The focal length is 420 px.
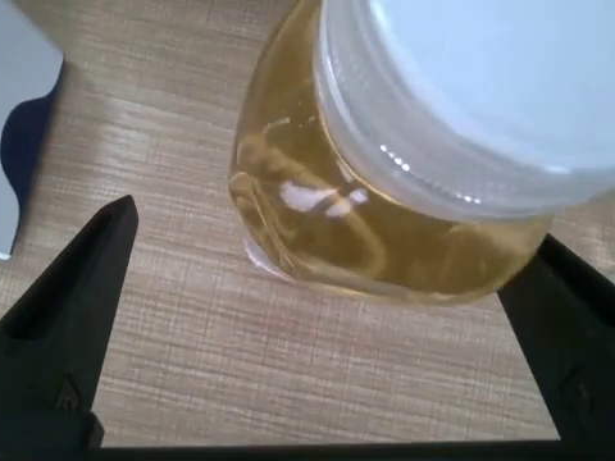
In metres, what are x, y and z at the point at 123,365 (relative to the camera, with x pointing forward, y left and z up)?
(0.201, 0.091, -0.067)

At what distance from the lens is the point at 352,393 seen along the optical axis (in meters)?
0.213

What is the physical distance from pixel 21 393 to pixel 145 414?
0.157 metres

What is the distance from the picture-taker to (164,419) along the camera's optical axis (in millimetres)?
200

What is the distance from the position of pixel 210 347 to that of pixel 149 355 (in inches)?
1.21

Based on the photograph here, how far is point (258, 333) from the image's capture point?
21.1 cm

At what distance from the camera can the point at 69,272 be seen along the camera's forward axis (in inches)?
3.36

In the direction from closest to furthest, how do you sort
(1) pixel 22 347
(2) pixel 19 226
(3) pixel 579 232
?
(1) pixel 22 347 → (2) pixel 19 226 → (3) pixel 579 232

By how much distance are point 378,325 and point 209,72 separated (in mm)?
162

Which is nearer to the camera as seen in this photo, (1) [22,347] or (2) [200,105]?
(1) [22,347]

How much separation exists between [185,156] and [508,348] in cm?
19.5

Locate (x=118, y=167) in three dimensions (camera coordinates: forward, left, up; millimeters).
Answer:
(213, 99, 34)

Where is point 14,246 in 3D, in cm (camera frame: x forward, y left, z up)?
(20.0, 14.9, -0.8)

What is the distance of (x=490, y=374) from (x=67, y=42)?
0.285 m

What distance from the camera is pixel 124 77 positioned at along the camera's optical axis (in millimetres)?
220

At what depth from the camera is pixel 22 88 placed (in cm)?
17.5

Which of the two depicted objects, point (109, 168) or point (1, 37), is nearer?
point (1, 37)

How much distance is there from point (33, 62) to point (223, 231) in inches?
4.62

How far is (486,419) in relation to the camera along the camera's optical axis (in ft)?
0.722

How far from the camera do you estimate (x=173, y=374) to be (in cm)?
20.3

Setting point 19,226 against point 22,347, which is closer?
point 22,347

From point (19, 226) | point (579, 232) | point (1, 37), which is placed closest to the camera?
point (1, 37)

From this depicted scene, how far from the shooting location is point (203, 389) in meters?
0.204
